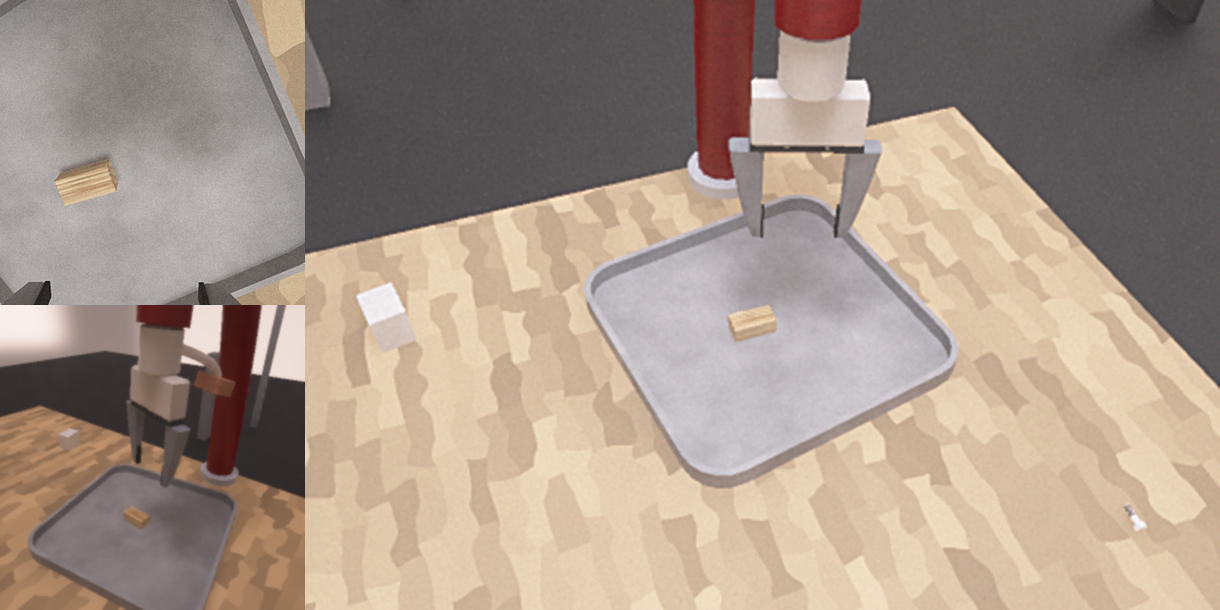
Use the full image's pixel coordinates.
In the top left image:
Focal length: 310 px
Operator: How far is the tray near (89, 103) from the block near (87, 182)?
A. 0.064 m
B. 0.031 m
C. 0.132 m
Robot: A. 0.064 m
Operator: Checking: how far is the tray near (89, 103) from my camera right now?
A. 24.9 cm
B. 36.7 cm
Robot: A. 24.9 cm
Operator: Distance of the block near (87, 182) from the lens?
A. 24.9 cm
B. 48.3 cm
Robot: A. 24.9 cm
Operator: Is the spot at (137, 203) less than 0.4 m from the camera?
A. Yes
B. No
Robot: A. Yes
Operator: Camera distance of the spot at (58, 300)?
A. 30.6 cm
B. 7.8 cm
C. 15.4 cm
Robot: A. 30.6 cm
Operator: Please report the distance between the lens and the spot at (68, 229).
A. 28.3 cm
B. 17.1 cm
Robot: A. 28.3 cm
